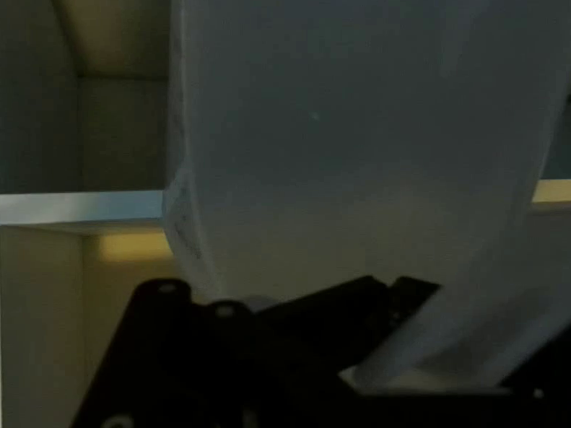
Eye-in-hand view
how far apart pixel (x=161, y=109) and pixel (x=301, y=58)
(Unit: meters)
Approximately 0.407m.
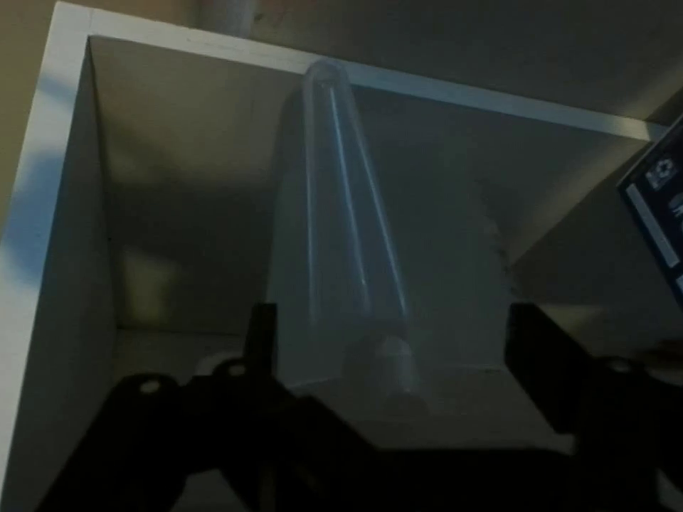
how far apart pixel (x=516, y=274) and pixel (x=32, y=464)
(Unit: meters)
Approximately 0.375m.
